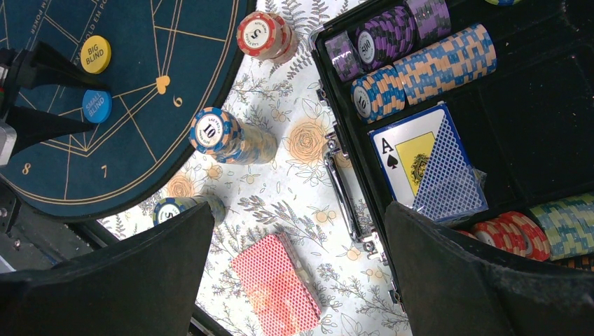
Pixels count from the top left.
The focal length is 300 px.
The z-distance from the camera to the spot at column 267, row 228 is 32.8 cm.
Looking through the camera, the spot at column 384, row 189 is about 25.9 cm away.
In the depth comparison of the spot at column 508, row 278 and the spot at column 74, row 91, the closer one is the spot at column 508, row 278.
